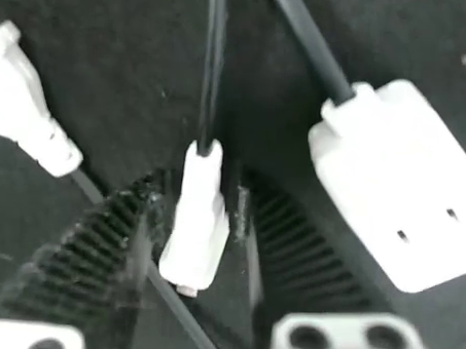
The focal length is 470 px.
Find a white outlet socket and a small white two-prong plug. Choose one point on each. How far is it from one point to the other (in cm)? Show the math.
White outlet socket: pixel (409, 185), depth ~ 10.3 cm
Small white two-prong plug: pixel (195, 226), depth ~ 11.5 cm
Gap across the image ~ 4.9 cm
Depth gap = 11.5 - 10.3 = 1.2 cm
Total distance = sqrt(gap across the image**2 + depth gap**2) = sqrt(4.9**2 + 1.2**2) = 5.0 cm
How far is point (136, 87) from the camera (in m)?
0.112
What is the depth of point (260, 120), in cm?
11.6
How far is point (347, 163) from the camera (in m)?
0.104
